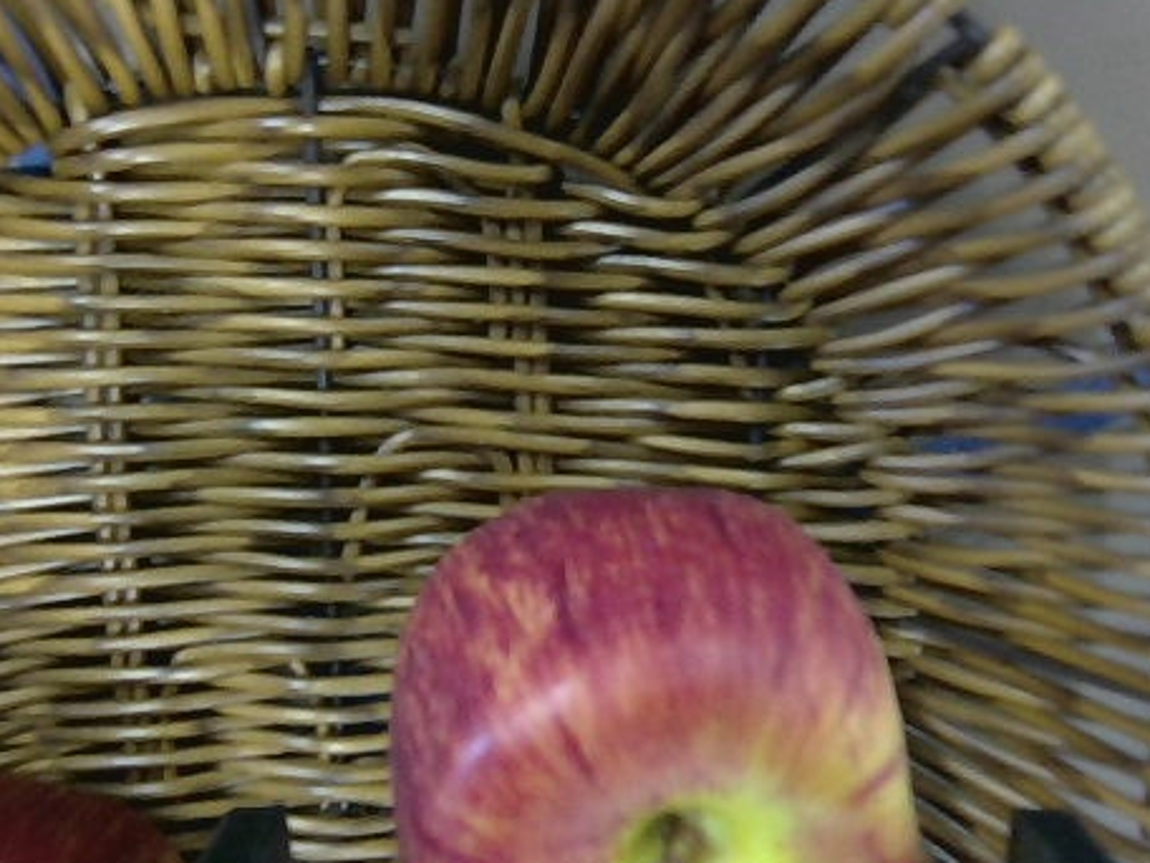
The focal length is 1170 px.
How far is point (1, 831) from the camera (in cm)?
15.1
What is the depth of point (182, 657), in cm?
18.7
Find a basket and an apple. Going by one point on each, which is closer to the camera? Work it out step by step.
Basket: at (208, 228), depth ~ 17.1 cm
Apple: at (656, 816), depth ~ 12.8 cm
Comparison: 12.8 < 17.1
Answer: apple
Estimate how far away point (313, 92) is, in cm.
16.8
